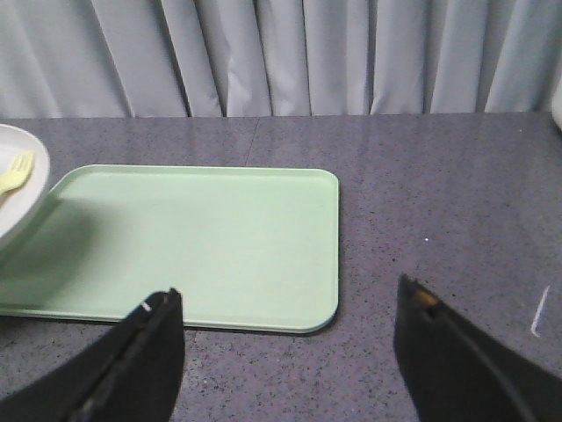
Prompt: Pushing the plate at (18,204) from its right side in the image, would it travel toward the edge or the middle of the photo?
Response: the edge

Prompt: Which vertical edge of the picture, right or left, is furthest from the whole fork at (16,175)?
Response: right

